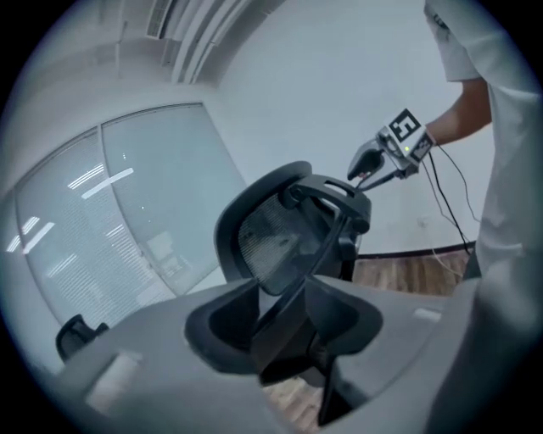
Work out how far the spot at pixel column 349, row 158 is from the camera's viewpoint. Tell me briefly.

The spot at pixel column 349, row 158 is at a depth of 98.0 cm.

